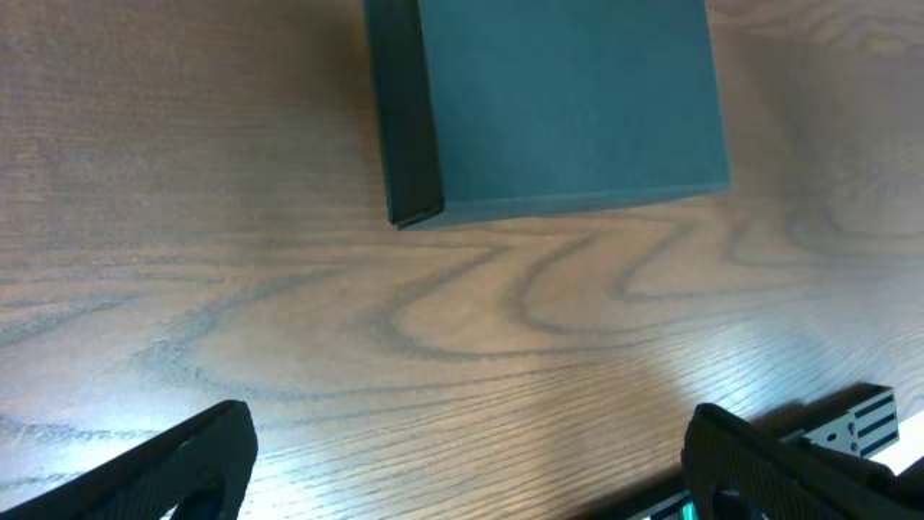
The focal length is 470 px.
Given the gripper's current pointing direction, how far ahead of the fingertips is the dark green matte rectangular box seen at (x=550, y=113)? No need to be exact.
Around 18 centimetres forward.

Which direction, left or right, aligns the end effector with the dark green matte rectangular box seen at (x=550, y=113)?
Right!

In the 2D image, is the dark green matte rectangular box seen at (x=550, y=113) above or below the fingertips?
The dark green matte rectangular box seen at (x=550, y=113) appears above the fingertips in the 2D image.

